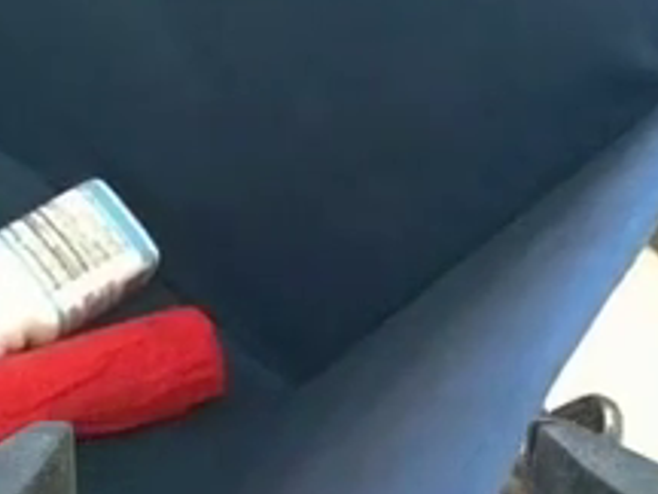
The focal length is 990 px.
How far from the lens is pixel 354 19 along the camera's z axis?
0.316 meters

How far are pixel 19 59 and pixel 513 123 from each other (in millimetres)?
212

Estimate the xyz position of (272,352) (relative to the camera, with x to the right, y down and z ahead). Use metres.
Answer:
(-0.026, 0.046, 0.429)

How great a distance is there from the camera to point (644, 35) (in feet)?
0.877

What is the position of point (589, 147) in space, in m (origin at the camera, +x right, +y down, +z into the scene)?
(0.073, -0.028, 0.292)

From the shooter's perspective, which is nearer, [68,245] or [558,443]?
[558,443]

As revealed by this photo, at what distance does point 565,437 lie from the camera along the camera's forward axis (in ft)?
0.331

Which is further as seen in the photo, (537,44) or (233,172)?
(233,172)

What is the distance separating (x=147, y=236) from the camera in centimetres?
42.1

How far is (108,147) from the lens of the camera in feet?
1.339

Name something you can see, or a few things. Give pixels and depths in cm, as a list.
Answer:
- red bottle (83,382): 37.9 cm

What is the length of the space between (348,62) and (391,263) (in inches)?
3.08

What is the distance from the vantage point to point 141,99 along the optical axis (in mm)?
384

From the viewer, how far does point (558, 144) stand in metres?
0.298

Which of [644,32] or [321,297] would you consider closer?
[644,32]

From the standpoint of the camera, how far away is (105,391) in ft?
1.251

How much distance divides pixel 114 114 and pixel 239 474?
0.509 feet

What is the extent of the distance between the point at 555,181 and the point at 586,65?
3.8 centimetres
